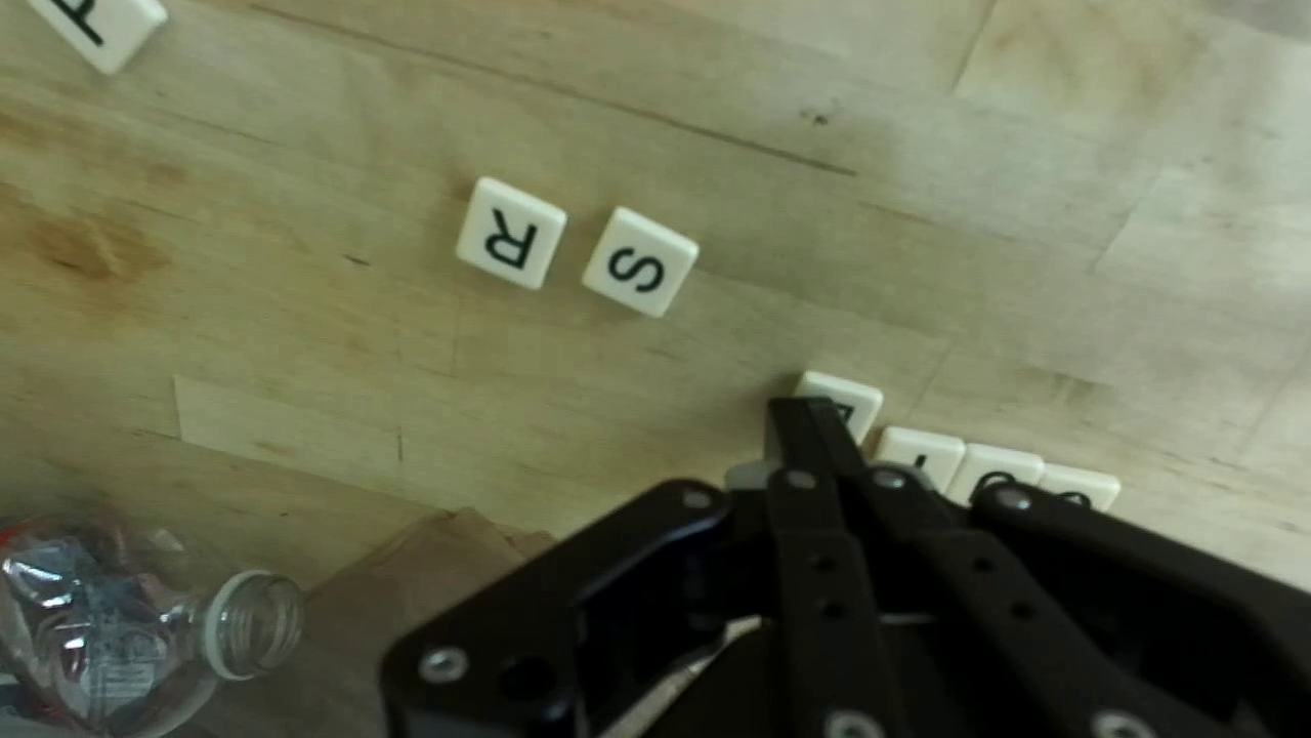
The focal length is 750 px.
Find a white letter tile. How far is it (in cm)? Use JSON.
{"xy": [853, 395], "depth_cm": 17.0}
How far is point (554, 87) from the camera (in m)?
0.139
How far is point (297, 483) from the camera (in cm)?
20.9
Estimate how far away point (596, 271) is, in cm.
15.5
